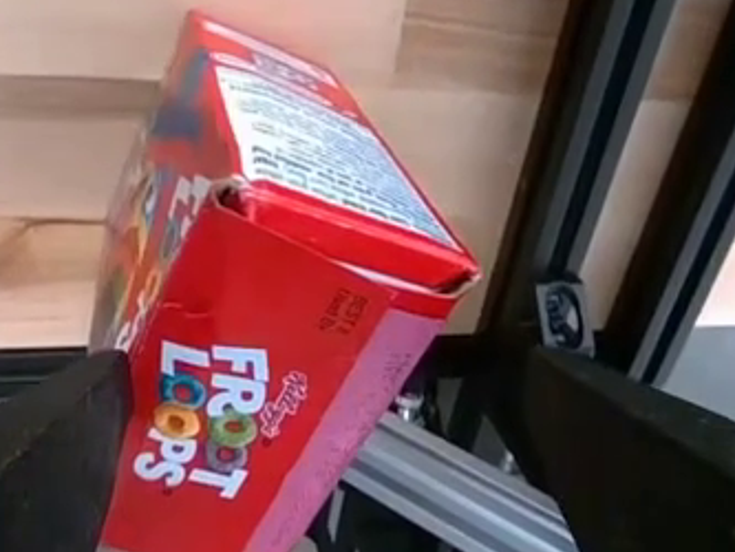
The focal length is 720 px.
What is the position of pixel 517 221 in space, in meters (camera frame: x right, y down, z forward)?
(0.051, -0.019, 0.259)

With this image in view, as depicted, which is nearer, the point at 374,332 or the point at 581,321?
the point at 374,332

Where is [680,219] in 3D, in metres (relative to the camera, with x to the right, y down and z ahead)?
(0.107, -0.020, 0.266)

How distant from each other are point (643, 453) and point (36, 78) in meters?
0.17

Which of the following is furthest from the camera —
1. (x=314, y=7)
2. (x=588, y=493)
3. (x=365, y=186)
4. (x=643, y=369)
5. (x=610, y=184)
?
(x=643, y=369)

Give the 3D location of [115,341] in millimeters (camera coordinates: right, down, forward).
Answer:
(-43, 11, 117)

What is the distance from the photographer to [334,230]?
0.328 feet

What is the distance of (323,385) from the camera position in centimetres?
11.1

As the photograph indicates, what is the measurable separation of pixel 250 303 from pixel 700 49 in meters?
0.20

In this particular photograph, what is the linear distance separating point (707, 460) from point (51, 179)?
0.18 meters

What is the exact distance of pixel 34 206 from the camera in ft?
0.67

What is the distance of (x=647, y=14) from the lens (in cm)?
21.5

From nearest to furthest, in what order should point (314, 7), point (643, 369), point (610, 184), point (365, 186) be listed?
point (365, 186), point (314, 7), point (610, 184), point (643, 369)

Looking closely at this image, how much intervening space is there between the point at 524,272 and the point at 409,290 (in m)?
0.16

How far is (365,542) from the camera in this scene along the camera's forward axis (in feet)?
1.12

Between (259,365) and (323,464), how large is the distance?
0.02m

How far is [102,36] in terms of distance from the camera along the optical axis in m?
0.18

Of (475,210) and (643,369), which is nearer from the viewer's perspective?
(475,210)

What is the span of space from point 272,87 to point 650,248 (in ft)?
0.58

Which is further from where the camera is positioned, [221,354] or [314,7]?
[314,7]

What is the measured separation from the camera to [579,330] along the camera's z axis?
0.26 metres

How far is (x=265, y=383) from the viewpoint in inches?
4.27

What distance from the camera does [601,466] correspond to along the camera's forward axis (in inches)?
3.61
